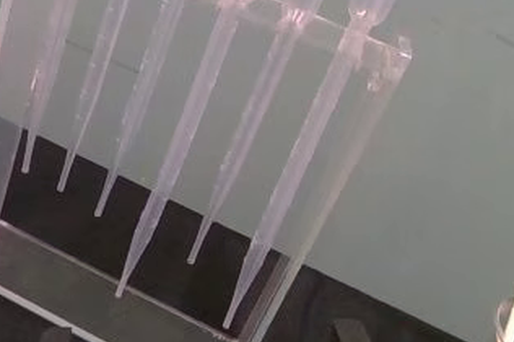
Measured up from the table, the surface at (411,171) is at 0.0in.
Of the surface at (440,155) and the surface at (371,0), the surface at (440,155) is lower.
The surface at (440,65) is 4.5in above the table.
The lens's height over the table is 9.1in.
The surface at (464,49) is 5.3in above the table.
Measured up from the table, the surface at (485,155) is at 2.0in.
